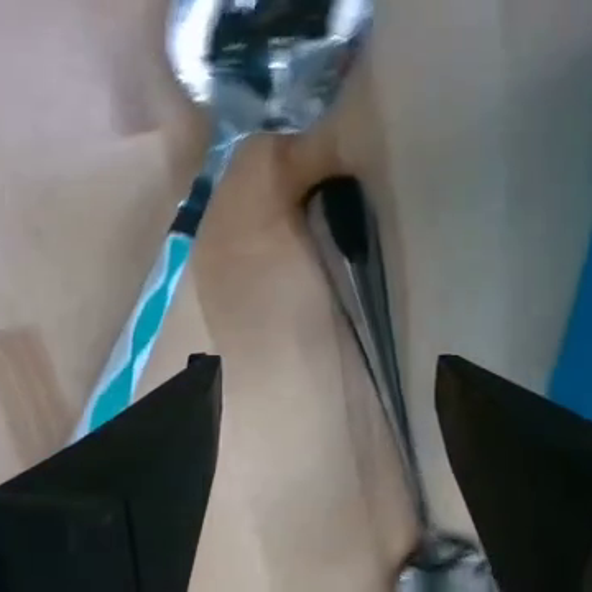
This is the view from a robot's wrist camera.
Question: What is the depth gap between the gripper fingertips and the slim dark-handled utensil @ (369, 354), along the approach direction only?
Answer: 4.8 cm

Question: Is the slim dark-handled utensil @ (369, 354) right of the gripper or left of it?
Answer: Right

